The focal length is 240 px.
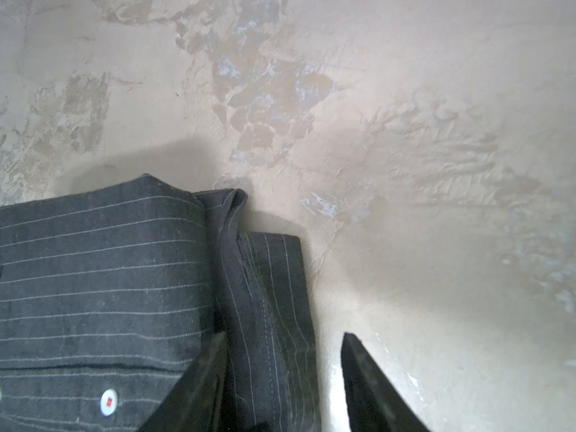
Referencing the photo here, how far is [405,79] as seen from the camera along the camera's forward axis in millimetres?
154

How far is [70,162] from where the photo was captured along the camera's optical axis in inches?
9.92

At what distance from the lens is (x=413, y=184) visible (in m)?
0.148

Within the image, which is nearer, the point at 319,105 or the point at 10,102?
the point at 319,105

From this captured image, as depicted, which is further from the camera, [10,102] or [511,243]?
[10,102]

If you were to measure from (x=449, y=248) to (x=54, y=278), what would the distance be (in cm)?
24.6

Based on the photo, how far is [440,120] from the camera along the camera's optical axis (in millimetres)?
146

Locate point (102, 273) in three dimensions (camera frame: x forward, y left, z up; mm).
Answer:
(146, 113, -33)

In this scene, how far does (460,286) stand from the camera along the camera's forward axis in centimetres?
13.6

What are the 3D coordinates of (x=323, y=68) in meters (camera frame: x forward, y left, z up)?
(0.172, -0.025, 0.098)

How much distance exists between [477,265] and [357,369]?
0.335ft

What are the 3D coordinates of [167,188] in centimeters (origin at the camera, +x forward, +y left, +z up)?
(14.2, 7.1, 1.5)

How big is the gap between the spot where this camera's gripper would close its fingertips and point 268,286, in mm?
52

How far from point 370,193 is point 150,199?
132 mm

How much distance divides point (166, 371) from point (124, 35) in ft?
0.960

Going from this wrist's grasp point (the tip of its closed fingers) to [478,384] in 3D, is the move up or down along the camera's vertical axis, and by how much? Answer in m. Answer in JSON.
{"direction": "down", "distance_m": 0.034}

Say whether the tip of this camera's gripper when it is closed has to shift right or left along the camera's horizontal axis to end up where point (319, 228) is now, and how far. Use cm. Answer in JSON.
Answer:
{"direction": "right", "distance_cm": 2.4}

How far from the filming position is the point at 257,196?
0.180 meters

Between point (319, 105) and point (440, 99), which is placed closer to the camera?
point (440, 99)

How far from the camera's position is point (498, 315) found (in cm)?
13.0

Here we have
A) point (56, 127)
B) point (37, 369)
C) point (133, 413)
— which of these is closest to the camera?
point (133, 413)

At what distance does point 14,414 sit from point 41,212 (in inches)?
4.84

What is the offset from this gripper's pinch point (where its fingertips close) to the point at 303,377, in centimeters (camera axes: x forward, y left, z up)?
(4.2, -1.1, -3.5)

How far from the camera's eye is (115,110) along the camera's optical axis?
236mm

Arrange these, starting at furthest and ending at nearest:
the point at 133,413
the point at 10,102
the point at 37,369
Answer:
the point at 10,102 > the point at 37,369 > the point at 133,413

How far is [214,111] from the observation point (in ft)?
0.651

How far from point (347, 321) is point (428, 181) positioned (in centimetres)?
9.4
